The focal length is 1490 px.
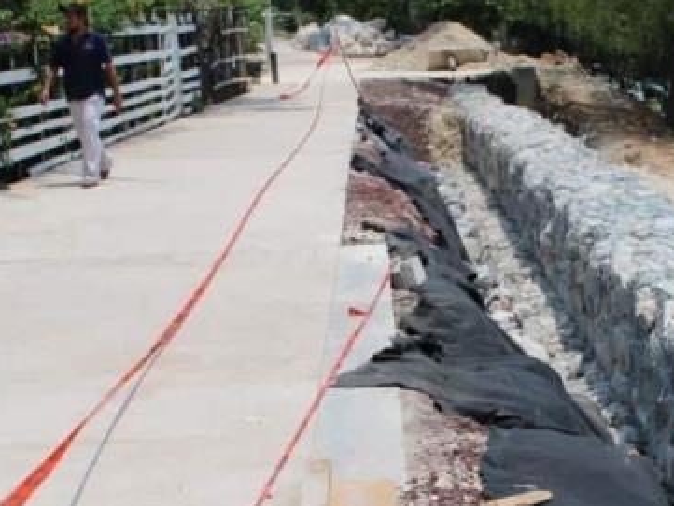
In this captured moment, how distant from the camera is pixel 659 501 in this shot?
590cm

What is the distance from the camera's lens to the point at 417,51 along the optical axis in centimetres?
3911

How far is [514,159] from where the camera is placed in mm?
15720

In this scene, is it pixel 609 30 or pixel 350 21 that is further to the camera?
pixel 350 21

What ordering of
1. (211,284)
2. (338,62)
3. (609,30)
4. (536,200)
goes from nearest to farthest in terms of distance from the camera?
(211,284), (536,200), (609,30), (338,62)

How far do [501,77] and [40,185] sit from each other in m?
16.4

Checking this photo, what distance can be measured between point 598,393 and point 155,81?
43.8ft

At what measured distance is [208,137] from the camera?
20.0 m

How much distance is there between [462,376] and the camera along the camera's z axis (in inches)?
291

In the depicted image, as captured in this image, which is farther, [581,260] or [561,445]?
[581,260]

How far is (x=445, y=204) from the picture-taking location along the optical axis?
15.9 meters

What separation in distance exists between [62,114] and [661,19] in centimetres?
1172

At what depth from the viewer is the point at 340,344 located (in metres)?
8.25

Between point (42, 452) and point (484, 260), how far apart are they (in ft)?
26.4

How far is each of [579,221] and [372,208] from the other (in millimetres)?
2686

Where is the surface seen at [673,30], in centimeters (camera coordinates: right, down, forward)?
(573, -382, 2515)

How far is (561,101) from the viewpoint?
90.9 feet

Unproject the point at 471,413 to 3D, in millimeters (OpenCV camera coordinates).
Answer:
(614, 736, 6802)

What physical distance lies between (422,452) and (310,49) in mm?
49654

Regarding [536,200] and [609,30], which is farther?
[609,30]

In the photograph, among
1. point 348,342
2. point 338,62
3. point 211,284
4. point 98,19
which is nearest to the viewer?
point 348,342

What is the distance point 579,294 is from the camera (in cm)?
1080

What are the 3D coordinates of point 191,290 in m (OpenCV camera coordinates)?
(-0.94, 0.25, 9.91)
